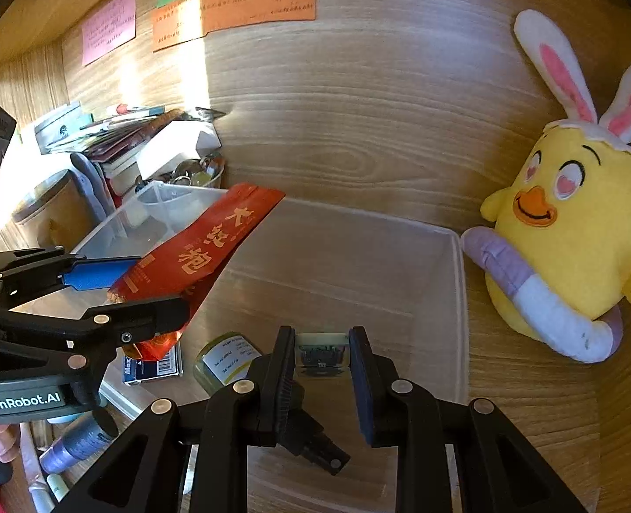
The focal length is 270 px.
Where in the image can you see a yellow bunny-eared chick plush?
(574, 250)

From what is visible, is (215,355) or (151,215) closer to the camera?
(215,355)

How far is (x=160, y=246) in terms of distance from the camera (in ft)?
0.505

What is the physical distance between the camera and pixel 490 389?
0.147 meters

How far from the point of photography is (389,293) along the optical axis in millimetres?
205

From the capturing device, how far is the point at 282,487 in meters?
0.110

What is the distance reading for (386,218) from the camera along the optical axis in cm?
16.7

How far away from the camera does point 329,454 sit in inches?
4.07

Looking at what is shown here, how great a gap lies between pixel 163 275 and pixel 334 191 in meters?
0.211

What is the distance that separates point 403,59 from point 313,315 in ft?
0.779

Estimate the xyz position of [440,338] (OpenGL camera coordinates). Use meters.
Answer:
(0.068, -0.044, -0.132)

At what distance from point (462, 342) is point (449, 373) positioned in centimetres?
1.5

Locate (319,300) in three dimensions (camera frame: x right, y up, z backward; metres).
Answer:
(0.003, -0.035, -0.213)

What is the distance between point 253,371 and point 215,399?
2.1cm

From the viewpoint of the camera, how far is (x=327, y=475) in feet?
0.384

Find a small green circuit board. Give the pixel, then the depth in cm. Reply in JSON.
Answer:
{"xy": [322, 353], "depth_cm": 11.5}

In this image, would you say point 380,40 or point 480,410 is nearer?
point 480,410

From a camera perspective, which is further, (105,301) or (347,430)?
(105,301)

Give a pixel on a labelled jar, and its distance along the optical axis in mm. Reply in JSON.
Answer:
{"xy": [228, 360], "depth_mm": 126}

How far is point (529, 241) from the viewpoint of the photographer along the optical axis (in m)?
0.137

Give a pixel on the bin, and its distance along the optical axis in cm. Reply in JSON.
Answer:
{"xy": [458, 311], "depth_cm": 11.4}
